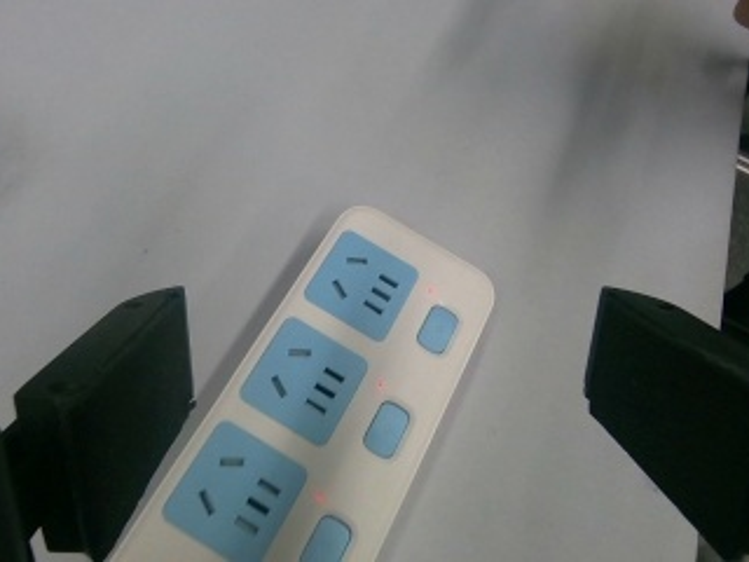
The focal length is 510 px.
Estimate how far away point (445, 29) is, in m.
0.285
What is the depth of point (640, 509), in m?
0.208
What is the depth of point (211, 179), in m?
0.230
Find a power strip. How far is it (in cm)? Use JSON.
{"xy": [286, 483], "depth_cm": 16.4}
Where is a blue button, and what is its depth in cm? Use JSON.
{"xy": [387, 429], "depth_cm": 17.4}
